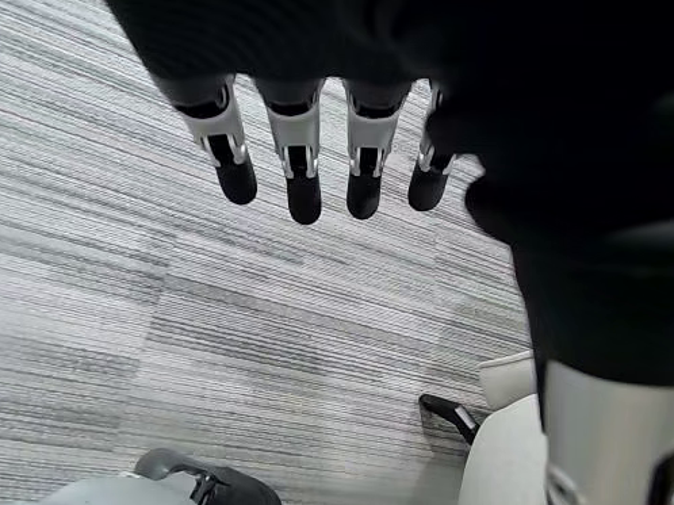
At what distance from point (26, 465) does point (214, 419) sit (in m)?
0.197

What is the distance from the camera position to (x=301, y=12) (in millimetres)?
66

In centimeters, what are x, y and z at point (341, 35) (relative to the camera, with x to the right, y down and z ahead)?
(0.1, -3.4, 7.0)

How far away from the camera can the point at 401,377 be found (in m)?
0.636

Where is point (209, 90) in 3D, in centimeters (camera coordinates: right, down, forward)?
(-3.3, -4.1, 11.2)

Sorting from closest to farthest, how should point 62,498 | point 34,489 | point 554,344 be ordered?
point 554,344 → point 62,498 → point 34,489

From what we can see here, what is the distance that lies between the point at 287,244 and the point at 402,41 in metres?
0.586

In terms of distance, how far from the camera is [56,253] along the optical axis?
51.8 cm

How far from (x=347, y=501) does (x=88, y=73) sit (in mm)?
691

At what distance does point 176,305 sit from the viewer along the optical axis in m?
0.550

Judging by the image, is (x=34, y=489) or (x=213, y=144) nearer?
(x=213, y=144)

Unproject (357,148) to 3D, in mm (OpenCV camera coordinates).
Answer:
(8, -40, 167)

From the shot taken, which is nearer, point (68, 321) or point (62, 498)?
point (62, 498)

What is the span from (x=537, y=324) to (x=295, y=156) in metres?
0.123

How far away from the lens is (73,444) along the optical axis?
0.455 metres

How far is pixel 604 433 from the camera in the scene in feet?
0.209

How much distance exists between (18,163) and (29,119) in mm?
64

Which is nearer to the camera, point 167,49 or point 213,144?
point 167,49

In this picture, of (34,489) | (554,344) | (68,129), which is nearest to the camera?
(554,344)

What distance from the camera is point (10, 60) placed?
1.907 ft

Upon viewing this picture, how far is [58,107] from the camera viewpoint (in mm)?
583

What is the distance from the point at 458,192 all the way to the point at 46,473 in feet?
2.444

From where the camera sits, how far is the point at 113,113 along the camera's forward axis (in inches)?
24.00
